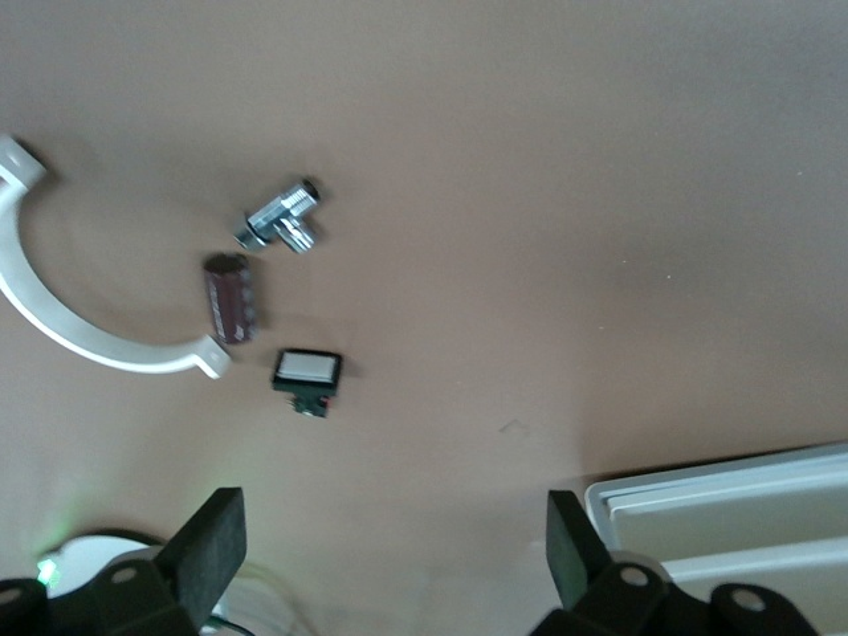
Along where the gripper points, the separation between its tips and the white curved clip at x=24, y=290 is 8.1 in.
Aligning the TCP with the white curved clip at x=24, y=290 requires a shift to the left.
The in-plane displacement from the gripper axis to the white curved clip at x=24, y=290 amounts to 10.9 in left and 2.7 in up.
